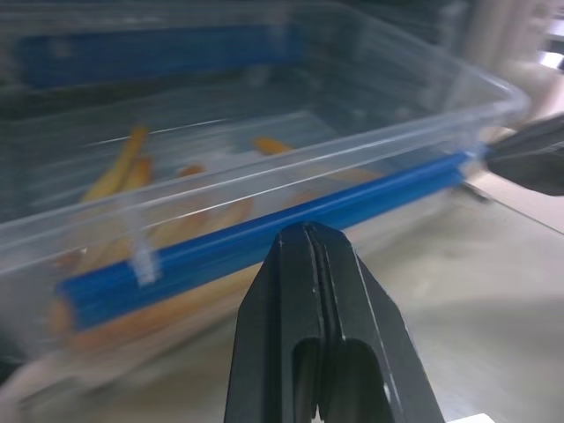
**What is the depth value of the spot at pixel column 313, row 217? [inches]**
4.5

**What is the depth value of the spot at pixel column 422, row 166? [inches]**
6.3

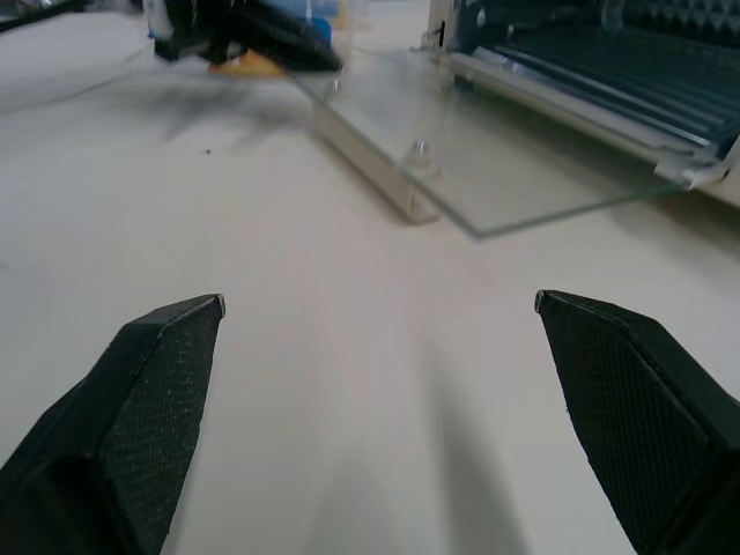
**What is the depth value of the spot at pixel column 189, row 419? [inches]**
3.2

**What is the depth value of the spot at pixel column 574, row 360? [inches]**
3.4

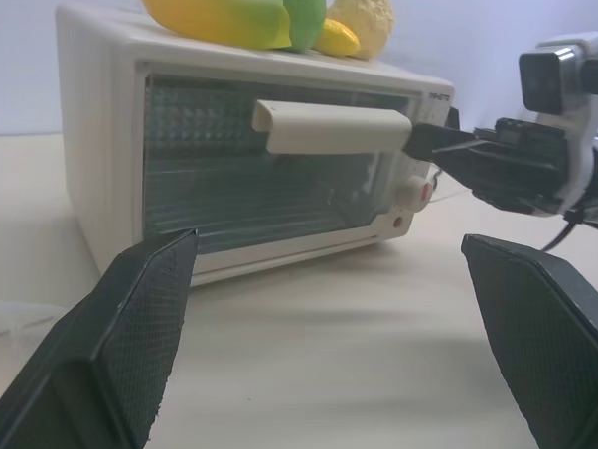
**What is the depth value of the spot at pixel column 156, row 6? [inches]**
10.0

**What is the depth value of the spot at pixel column 67, row 9? [inches]**
9.6

